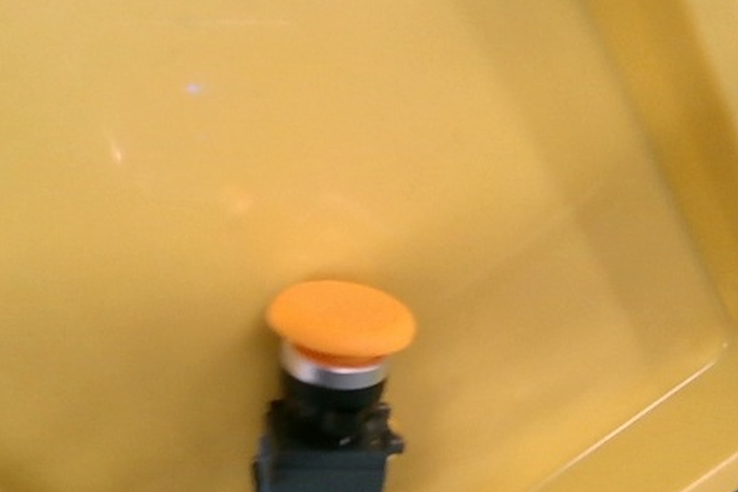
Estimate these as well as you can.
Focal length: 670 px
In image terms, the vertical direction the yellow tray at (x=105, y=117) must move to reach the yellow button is down.
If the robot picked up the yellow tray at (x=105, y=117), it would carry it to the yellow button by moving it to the right in the frame.
